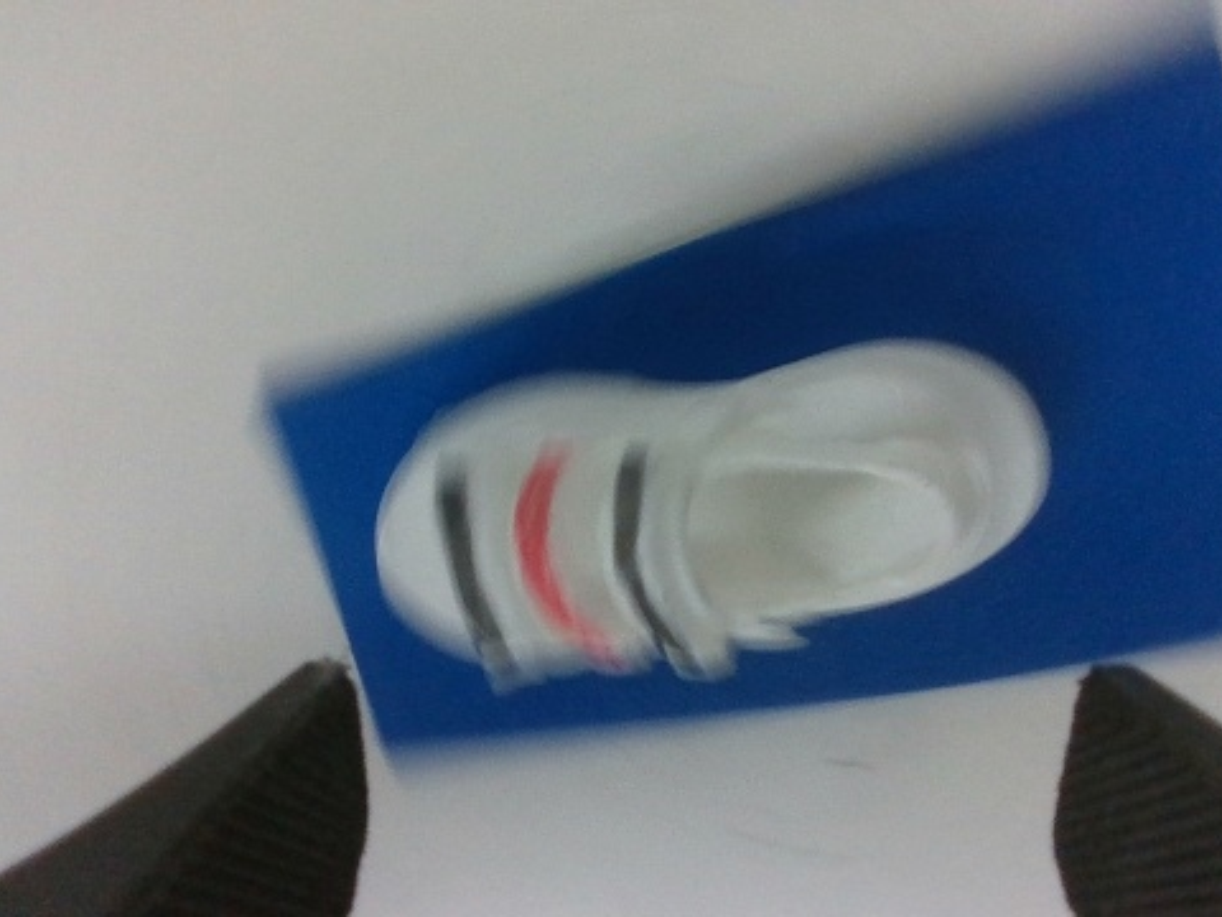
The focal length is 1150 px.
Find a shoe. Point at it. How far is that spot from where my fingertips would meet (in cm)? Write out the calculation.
Where the fingertips would meet: pixel (698, 775), depth ≈ 11.9 cm
Shoe: pixel (706, 538), depth ≈ 21.1 cm
Ahead = object depth − fingertip depth = 21.1 − 11.9 = 9.2 cm
Right of the fingertips ≈ 0.7 cm
Down from the fingertips ≈ -1.8 cm
Total distance = √(ahead² + right² + down²) = √(9.2² + 0.7² + (-1.8)²) = 9.4 cm
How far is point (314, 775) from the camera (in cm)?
10.4
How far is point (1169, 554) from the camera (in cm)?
20.7
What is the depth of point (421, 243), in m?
0.229
